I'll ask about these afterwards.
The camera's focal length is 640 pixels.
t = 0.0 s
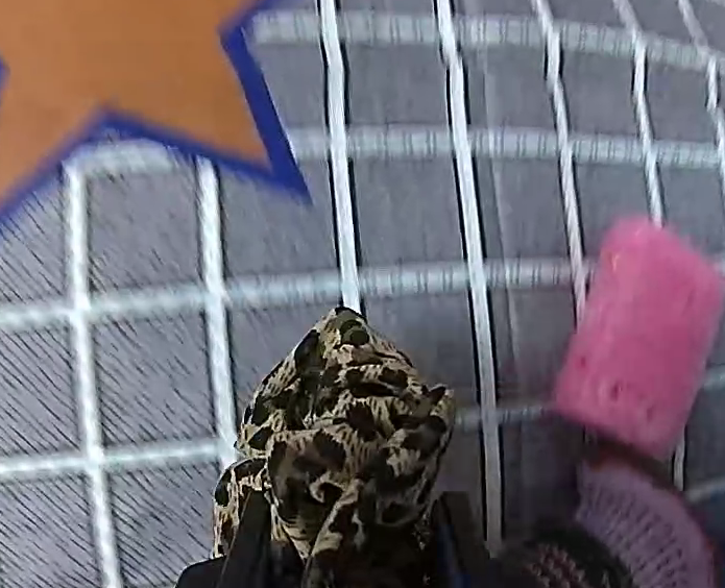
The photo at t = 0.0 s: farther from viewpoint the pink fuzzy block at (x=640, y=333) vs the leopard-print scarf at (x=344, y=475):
the pink fuzzy block
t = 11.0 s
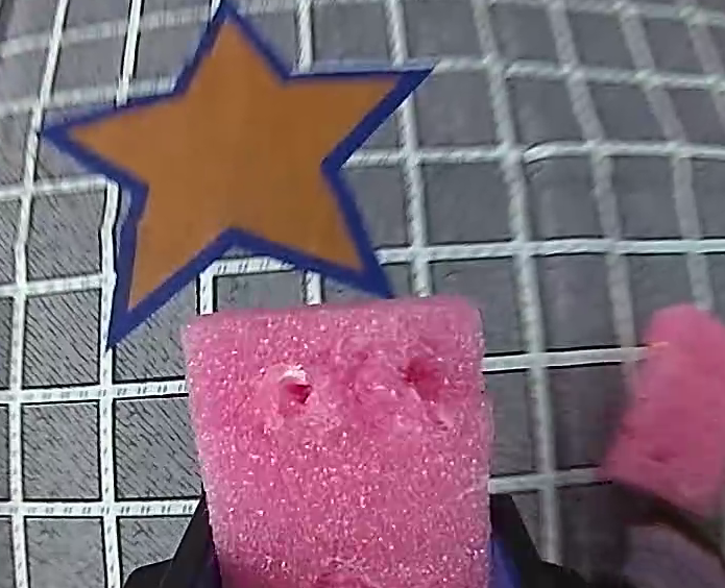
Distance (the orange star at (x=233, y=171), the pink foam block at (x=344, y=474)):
16.0 centimeters
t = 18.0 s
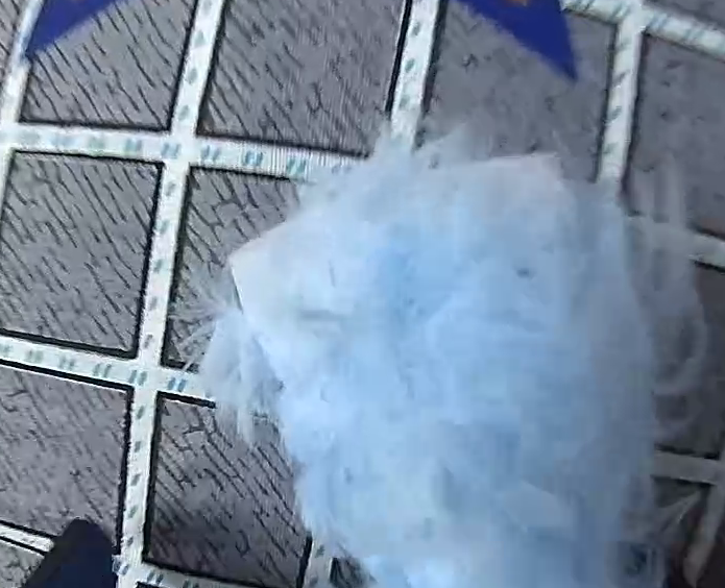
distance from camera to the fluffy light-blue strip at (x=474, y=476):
8.2 centimeters
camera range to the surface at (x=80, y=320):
9.1 centimeters
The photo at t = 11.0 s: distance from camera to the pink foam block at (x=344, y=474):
9.5 centimeters
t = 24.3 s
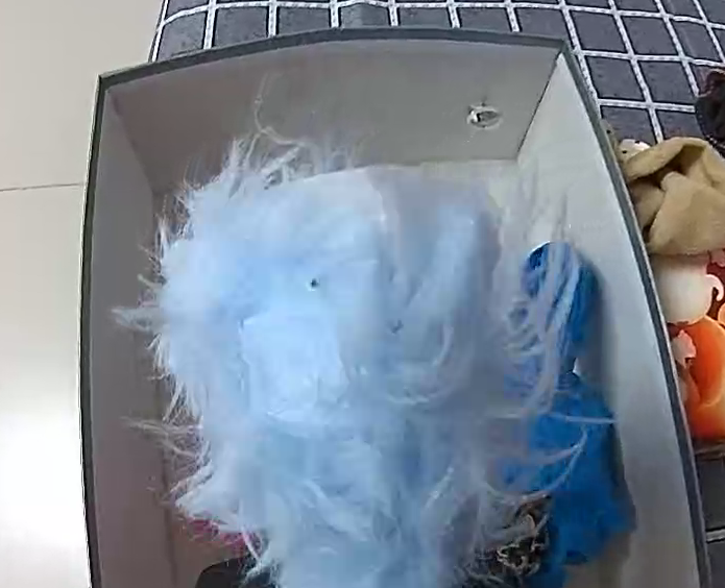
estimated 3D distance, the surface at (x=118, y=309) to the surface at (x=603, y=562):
23.4 centimeters
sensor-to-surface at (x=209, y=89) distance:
26.2 centimeters
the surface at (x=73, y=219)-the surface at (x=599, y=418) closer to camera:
the surface at (x=599, y=418)
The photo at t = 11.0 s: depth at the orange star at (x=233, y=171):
23.0 centimeters
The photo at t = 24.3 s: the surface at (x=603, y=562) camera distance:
25.6 centimeters
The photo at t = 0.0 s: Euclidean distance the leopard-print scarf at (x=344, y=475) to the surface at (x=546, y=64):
14.1 centimeters
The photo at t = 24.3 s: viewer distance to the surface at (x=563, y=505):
22.3 centimeters
